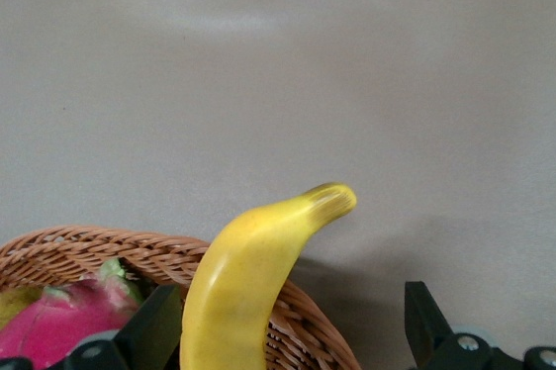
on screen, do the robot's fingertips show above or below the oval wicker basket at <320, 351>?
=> Above.
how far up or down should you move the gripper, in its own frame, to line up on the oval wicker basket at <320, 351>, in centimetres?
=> Down: 3.0 cm.
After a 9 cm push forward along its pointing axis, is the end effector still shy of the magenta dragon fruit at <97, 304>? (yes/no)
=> No.
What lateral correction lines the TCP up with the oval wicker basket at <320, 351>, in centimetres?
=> Right: 1.1 cm.
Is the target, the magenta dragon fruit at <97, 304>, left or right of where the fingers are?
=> Left.
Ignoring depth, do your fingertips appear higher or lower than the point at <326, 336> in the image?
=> Higher.
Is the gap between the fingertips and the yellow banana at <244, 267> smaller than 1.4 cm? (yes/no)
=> No.
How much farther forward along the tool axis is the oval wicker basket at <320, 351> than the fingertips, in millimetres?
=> About 7 mm.
